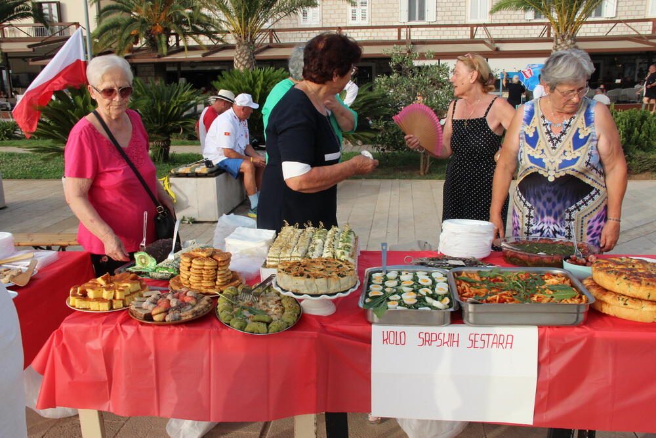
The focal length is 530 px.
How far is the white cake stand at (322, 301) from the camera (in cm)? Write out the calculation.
Edges: (272, 286), (358, 287)
Actual span ≈ 34.0 cm
Span in the image = sqrt((358 - 272)^2 + (287 - 286)^2) = 86 px
Depth = focal length * actual span / span in the image = 530 * 34.0 / 86 = 209.5 cm
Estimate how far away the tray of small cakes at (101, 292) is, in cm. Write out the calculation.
Edges: (67, 297), (146, 290)
Actual span ≈ 32.4 cm
Span in the image = sqrt((146 - 67)^2 + (297 - 290)^2) = 79 px
Depth = focal length * actual span / span in the image = 530 * 32.4 / 79 = 217.4 cm
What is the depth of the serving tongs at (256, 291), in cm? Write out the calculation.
Edges: (238, 295), (274, 277)
Actual span ≈ 16.1 cm
Span in the image = sqrt((274 - 238)^2 + (295 - 277)^2) = 40 px
Depth = focal length * actual span / span in the image = 530 * 16.1 / 40 = 213.3 cm
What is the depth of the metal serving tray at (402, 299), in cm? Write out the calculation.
Edges: (358, 303), (457, 303)
Actual span ≈ 35.6 cm
Span in the image = 457 - 358 = 99 px
Depth = focal length * actual span / span in the image = 530 * 35.6 / 99 = 190.6 cm
